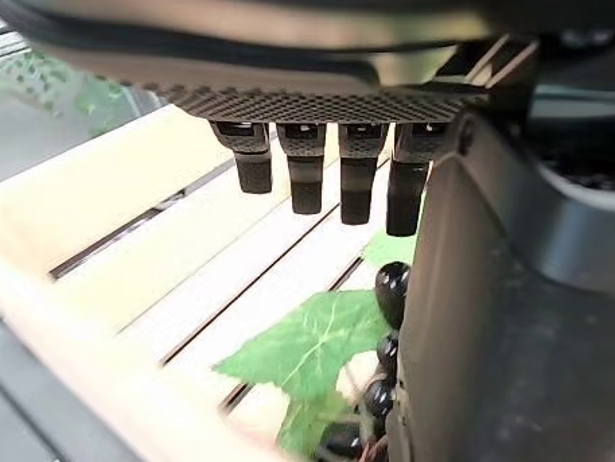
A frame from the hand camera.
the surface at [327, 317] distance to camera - 188 mm
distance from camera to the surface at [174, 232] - 333 mm
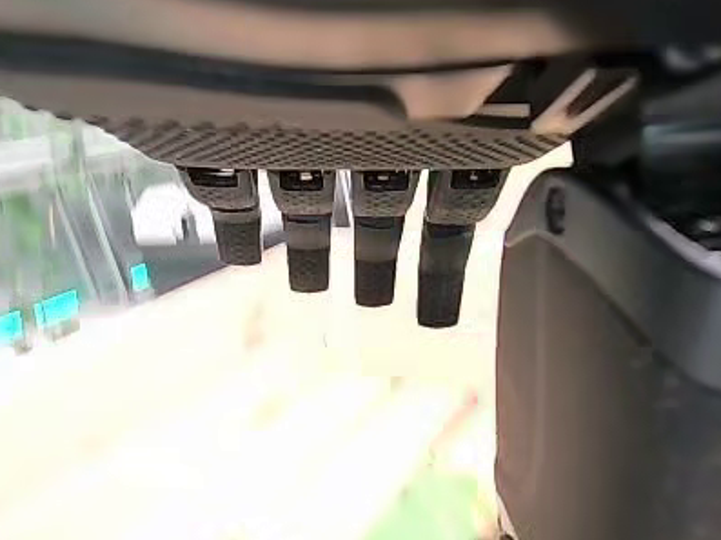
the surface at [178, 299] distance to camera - 360 mm
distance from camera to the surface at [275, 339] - 418 mm
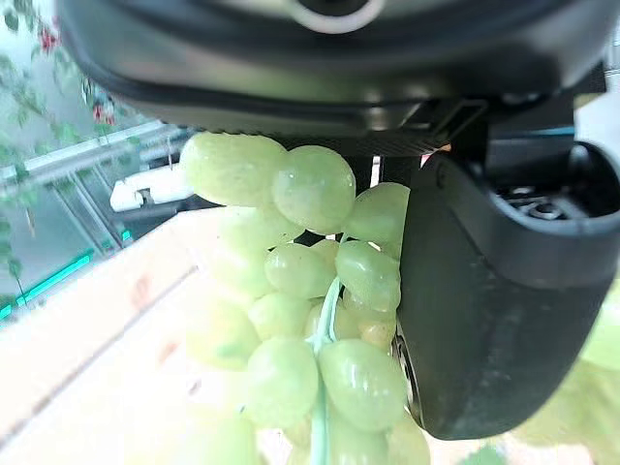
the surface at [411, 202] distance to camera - 75 mm
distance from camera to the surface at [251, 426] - 86 mm
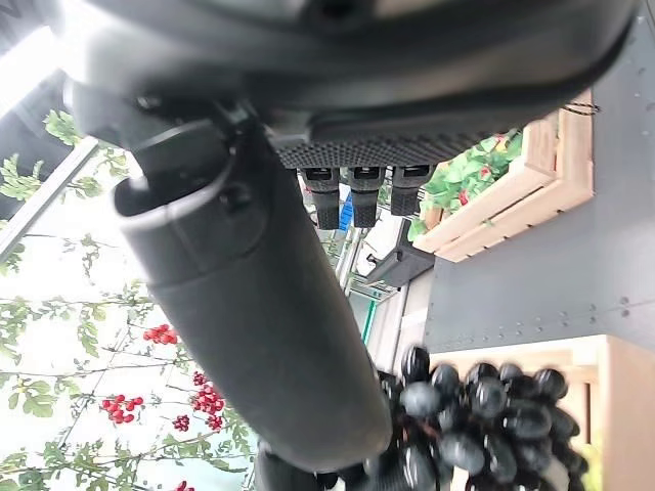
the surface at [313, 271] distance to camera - 71 mm
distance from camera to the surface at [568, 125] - 521 mm
